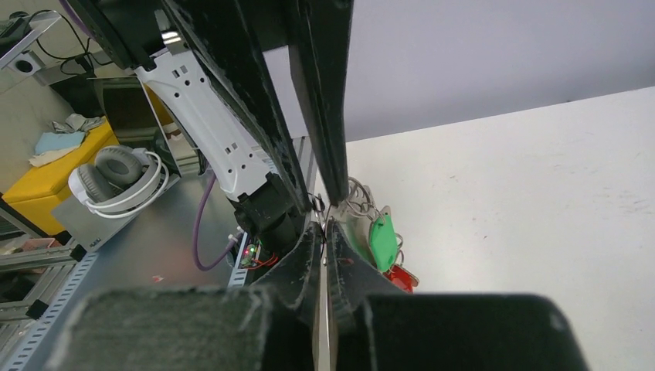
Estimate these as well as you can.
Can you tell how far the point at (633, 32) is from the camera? 0.607m
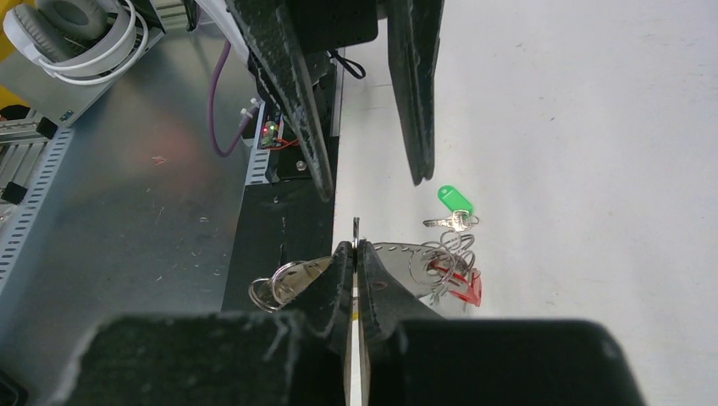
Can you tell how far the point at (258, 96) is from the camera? 0.561m
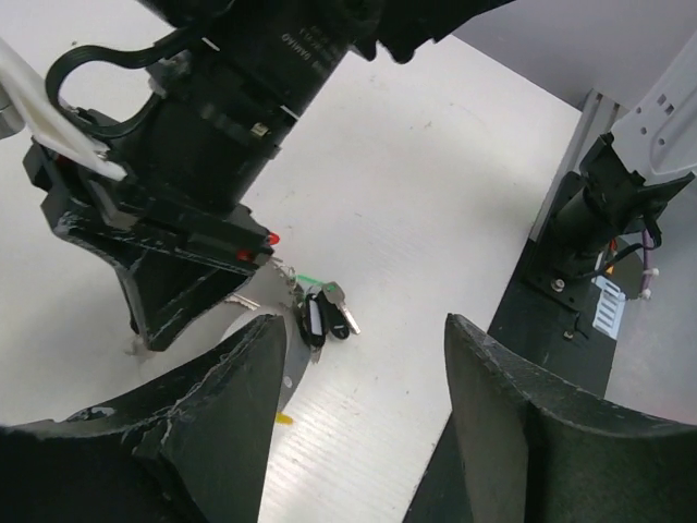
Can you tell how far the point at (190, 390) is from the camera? 0.087m
